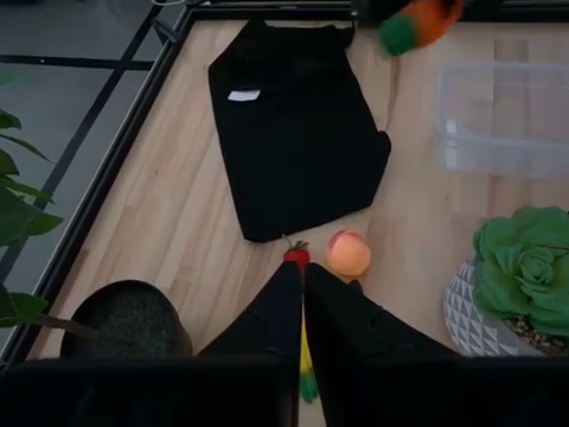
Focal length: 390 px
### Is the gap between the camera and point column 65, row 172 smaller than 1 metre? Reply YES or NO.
NO

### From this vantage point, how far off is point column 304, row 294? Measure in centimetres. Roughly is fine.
around 9 centimetres

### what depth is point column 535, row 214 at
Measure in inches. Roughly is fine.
around 12 inches

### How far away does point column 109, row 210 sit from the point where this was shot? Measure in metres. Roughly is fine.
around 0.56 metres

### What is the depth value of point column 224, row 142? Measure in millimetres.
around 583 millimetres

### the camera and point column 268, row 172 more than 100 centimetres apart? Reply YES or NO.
NO

